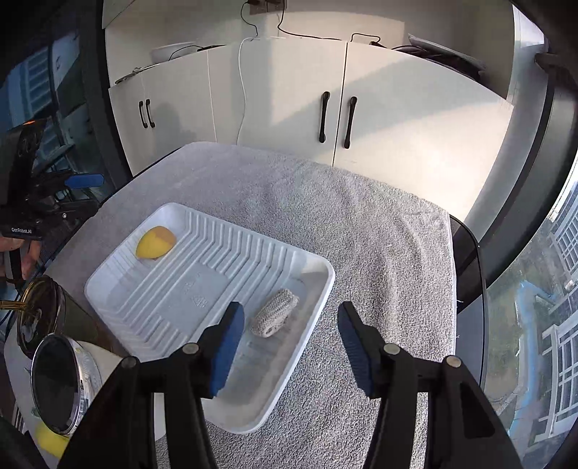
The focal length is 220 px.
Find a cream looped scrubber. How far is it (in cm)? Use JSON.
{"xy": [270, 319], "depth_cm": 19.8}
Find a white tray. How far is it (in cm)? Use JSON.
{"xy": [157, 305], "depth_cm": 22.5}
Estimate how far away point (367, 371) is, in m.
0.07
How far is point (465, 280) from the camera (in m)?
0.27
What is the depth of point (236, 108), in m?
0.51
